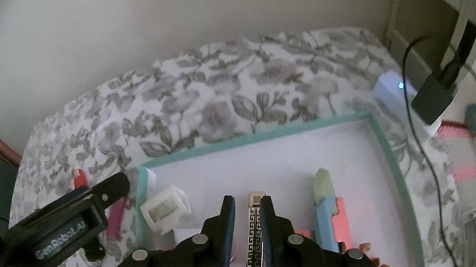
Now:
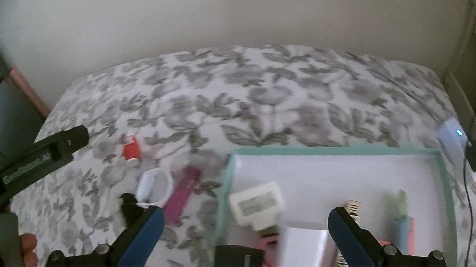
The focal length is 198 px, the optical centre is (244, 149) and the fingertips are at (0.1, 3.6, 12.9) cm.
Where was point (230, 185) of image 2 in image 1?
[143, 196]
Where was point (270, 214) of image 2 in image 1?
[175, 217]
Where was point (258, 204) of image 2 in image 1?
[163, 210]
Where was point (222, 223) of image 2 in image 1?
[140, 232]
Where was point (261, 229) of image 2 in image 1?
[164, 233]
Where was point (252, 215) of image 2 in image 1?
[161, 220]
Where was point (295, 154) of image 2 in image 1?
[198, 154]
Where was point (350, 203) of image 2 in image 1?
[252, 195]
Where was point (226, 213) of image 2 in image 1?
[142, 223]
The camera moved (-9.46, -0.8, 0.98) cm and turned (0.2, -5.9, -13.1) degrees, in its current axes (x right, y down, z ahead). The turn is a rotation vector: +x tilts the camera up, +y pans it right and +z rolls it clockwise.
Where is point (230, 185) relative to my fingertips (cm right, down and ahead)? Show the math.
Match in image 1: (143, 196)
Lens distortion: too large to triangulate
Depth by eye ≈ 22.2 cm
Right of the camera = (x - centre x) × depth / focal length = (230 - 244) × 22.2 / 198 = -1.6 cm
Down from the camera = (y - centre y) × depth / focal length = (185 - 149) × 22.2 / 198 = 4.0 cm
From the fingertips = (right, down, depth) - fingertips = (-1.6, 4.0, 22.2) - (0.1, 3.6, 12.9) = (-1.7, 0.4, 9.3) cm
Is that point where the fingertips would close? no
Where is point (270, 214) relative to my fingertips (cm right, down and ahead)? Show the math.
Match in image 1: (175, 217)
Lens distortion: too large to triangulate
Depth by eye ≈ 19.0 cm
Right of the camera ≈ 2.7 cm
Down from the camera ≈ 6.5 cm
From the fingertips = (right, down, depth) - fingertips = (2.7, 6.5, 19.0) - (0.1, 3.6, 12.9) = (2.6, 2.9, 6.1) cm
Is that point where the fingertips would close? no
